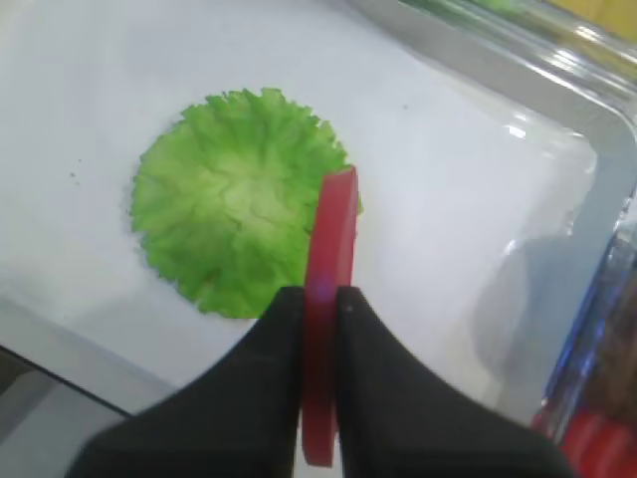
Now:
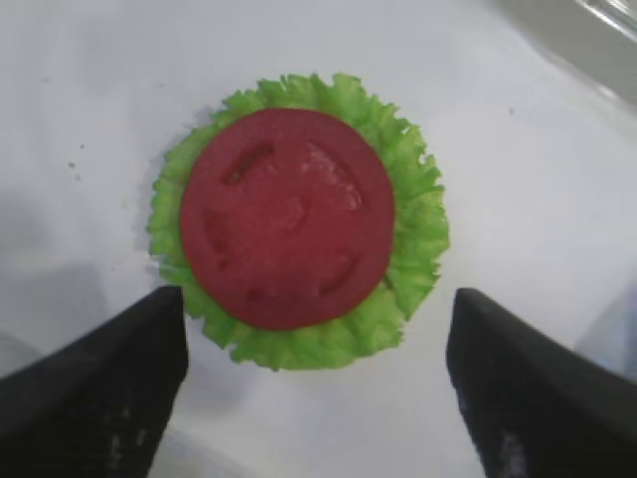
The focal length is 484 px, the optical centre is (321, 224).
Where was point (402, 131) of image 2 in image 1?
[317, 125]
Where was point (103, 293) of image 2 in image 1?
[101, 270]
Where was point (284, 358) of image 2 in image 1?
[242, 310]
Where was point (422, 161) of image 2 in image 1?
[334, 146]
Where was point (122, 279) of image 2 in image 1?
[115, 258]
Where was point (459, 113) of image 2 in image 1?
[369, 112]
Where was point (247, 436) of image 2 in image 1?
hidden
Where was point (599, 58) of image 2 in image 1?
[472, 61]
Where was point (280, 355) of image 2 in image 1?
[238, 306]
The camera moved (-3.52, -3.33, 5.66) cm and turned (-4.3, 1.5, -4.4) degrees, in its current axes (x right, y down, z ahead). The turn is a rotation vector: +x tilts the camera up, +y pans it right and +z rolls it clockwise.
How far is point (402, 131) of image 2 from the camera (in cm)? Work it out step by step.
Match in image 1: (317, 125)
Lens distortion: small
Without the rotation = (317, 125) rotated by (4.3, -1.5, 4.4) degrees = (313, 86)
Disparity in x = 313 - 402 = -89 px
Pixels from centre = 313 - 321 = -8 px
Depth = (focal length * move right - pixels from centre * move ahead) / disparity = (484 * (-3.52) - (-8) * 5.66) / (-89) = (-1703.68 - (-45.28)) / (-89) = -1658.4 / (-89) = 18.6 cm
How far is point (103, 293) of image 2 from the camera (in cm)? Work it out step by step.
Match in image 1: (101, 270)
Lens distortion: small
Without the rotation = (101, 270) rotated by (4.3, -1.5, 4.4) degrees = (85, 216)
Disparity in y = 216 - 293 = -77 px
Pixels from centre = 216 - 224 = -8 px
Depth = (focal length * move down - pixels from centre * move ahead) / disparity = (484 * (-3.33) - (-8) * 5.66) / (-77) = (-1611.72 - (-45.28)) / (-77) = -1566.44 / (-77) = 20.3 cm
